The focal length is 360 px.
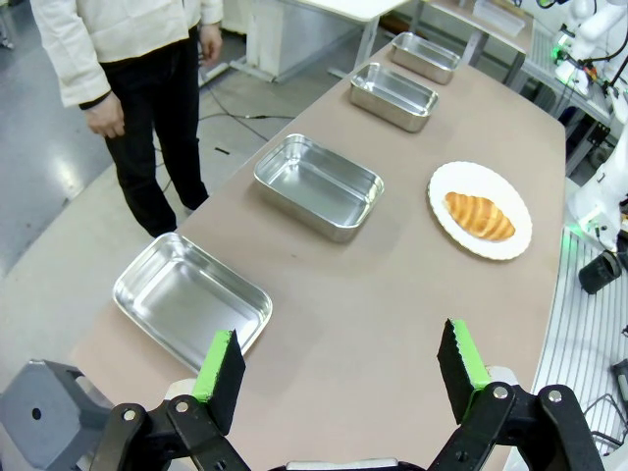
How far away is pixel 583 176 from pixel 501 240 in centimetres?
222.8

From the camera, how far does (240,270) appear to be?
49.5 cm

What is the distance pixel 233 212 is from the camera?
54.4 centimetres

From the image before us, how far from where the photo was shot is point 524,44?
116.8 centimetres

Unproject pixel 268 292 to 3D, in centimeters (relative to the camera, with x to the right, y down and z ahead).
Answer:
(-6.3, 7.2, 48.4)

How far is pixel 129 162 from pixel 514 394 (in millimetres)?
1152

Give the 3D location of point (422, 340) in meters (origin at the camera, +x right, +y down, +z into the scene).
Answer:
(0.154, 0.141, 0.477)

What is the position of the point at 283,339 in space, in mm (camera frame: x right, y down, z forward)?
(-40, 128, 453)

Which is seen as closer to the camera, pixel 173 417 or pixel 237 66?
pixel 173 417

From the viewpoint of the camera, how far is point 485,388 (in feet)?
0.304

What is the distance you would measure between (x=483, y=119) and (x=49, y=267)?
181.2 centimetres

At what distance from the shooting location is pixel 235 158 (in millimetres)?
1812

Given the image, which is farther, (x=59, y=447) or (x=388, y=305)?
(x=59, y=447)

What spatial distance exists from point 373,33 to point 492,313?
1.298 metres

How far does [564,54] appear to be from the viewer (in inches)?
44.86

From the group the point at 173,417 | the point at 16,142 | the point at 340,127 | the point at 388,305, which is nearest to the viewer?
the point at 173,417

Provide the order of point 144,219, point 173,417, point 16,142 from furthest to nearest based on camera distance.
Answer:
point 16,142 → point 144,219 → point 173,417

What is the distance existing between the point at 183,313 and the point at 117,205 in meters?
1.399

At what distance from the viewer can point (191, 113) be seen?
1.079 meters

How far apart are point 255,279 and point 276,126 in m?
1.648

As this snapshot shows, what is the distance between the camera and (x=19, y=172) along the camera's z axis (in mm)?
1570

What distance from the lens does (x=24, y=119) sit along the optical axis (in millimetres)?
1782

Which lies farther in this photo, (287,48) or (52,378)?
(287,48)
